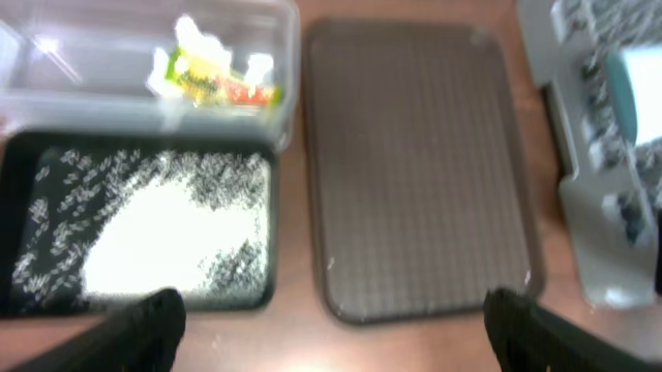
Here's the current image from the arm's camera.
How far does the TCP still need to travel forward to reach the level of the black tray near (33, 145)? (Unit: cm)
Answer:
26.6 centimetres.
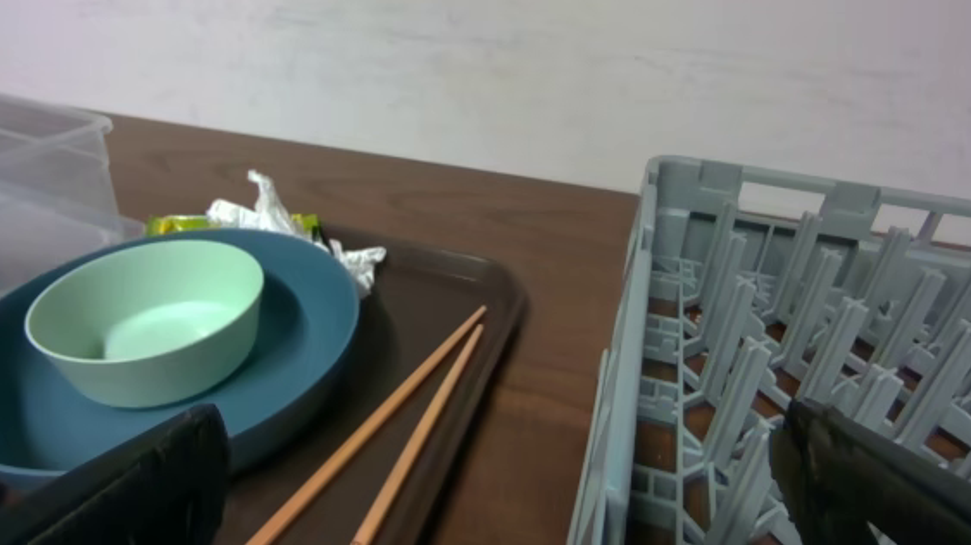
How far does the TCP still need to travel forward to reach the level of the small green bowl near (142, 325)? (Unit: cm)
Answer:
22.9 centimetres.
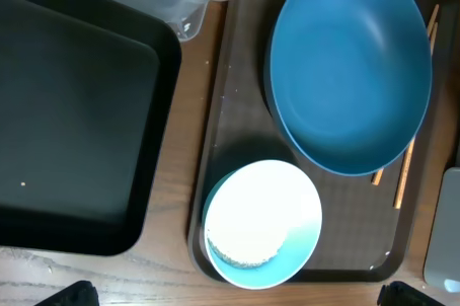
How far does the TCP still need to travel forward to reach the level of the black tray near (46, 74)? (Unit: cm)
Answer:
19.3 centimetres.
